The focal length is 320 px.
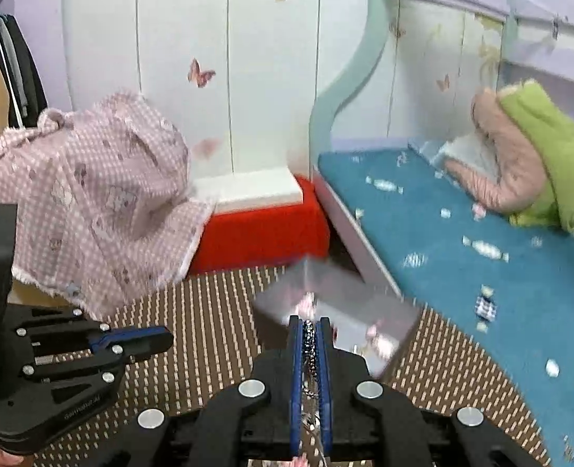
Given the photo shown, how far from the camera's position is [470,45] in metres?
1.331

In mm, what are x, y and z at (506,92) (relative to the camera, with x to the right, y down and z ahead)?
(872, -584, 996)

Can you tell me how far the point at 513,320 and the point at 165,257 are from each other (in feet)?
3.733

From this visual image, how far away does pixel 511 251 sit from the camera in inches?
35.18

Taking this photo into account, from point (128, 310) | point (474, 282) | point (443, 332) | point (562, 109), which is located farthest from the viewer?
point (562, 109)

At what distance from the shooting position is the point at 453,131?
1607mm

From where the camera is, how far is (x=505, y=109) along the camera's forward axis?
1.000 m

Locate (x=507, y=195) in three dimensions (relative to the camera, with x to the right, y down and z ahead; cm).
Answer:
(82.0, -15.2, 100.5)

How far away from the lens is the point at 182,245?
120.5cm

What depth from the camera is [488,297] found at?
0.735 meters

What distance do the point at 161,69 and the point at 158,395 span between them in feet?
4.407

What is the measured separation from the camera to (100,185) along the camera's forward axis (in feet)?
2.552

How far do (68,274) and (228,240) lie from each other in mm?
674

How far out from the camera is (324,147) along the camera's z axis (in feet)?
5.046

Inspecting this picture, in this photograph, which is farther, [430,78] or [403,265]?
[430,78]

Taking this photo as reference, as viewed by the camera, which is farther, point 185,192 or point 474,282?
point 185,192

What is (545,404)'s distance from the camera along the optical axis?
1.457ft

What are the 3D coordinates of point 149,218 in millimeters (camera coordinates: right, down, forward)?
(-511, -58, 1125)

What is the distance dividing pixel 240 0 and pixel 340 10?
445 millimetres

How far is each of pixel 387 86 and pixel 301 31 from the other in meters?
0.503

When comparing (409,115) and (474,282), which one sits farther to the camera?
(409,115)

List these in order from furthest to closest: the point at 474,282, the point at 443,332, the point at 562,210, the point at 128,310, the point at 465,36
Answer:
the point at 465,36
the point at 562,210
the point at 474,282
the point at 128,310
the point at 443,332

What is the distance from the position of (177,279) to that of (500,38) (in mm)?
2077
